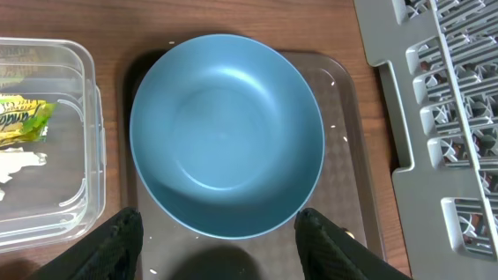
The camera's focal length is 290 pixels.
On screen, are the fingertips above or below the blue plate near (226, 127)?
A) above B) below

B) below

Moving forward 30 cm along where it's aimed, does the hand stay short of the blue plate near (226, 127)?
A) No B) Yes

A) No

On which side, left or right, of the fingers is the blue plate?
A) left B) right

B) right

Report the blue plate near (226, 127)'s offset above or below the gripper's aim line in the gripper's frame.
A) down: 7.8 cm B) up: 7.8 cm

A) down: 7.8 cm

